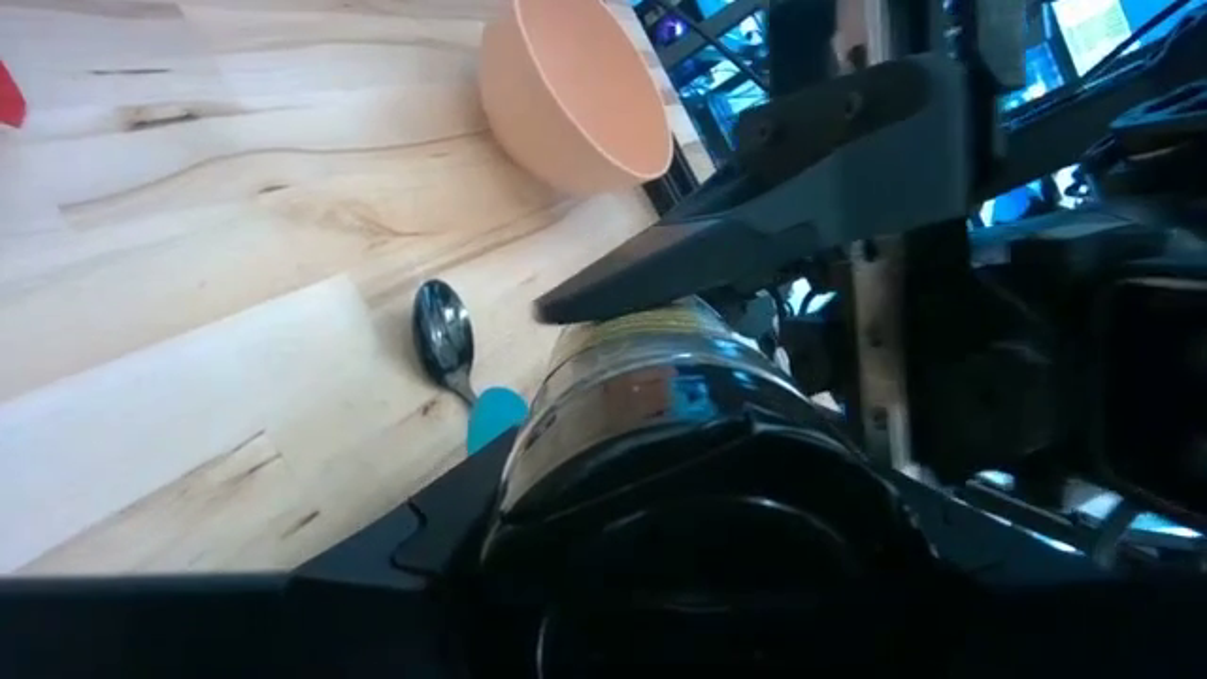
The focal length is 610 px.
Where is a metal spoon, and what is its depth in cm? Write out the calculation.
Position in the image: (442, 329)
Edge pixels: (440, 281), (446, 386)
Size in the image = sqrt((446 - 440)^2 + (386 - 281)^2) = 105 px
Real size ≈ 5.1 cm
Depth = focal length * real size / size in the image = 610 * 5.1 / 105 = 29.6 cm
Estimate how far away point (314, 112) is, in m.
0.295
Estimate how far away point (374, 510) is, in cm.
25.2
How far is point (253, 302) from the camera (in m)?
0.242
